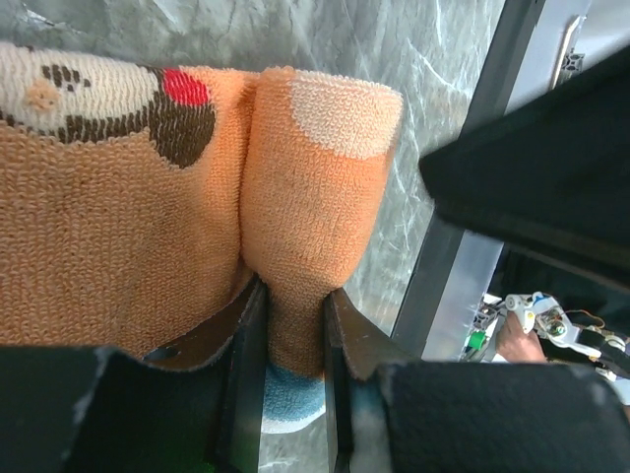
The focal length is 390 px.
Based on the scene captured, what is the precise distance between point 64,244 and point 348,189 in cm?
7.5

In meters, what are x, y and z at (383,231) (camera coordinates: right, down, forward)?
(0.048, -0.005, 0.264)

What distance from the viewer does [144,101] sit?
86 millimetres

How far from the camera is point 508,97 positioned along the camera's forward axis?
41.8 centimetres

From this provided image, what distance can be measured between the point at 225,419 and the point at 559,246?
8.6 cm

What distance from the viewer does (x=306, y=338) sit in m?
0.132

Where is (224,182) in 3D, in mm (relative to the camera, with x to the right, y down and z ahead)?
(-28, -17, 120)

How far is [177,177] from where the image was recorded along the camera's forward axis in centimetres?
10.1

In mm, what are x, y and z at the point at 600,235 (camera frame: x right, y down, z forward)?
(66, -1, 87)

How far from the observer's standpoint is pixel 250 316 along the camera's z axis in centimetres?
10.0

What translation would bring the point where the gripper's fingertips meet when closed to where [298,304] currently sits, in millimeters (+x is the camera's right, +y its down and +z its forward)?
(1, 4, -22)

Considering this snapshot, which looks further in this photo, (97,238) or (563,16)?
(563,16)

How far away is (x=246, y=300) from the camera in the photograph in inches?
4.46

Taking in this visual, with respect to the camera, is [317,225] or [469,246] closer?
[317,225]

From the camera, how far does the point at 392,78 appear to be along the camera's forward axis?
0.208 meters

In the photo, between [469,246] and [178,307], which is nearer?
[178,307]

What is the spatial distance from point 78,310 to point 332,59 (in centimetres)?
13.3

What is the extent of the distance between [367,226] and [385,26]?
115 mm

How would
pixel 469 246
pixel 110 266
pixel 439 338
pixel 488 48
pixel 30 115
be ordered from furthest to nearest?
1. pixel 439 338
2. pixel 469 246
3. pixel 488 48
4. pixel 110 266
5. pixel 30 115

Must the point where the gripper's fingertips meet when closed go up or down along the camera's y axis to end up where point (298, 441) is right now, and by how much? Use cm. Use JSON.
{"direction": "down", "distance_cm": 12.0}

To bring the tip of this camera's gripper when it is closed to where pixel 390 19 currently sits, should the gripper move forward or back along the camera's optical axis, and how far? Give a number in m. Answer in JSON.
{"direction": "forward", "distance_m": 0.039}

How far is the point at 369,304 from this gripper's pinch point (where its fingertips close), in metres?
0.147

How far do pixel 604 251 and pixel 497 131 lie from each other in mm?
38

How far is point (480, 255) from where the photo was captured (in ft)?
1.932

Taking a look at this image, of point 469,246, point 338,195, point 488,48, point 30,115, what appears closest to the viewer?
point 30,115

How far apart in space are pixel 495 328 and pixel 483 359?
86 millimetres

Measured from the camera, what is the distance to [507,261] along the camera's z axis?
1.004m
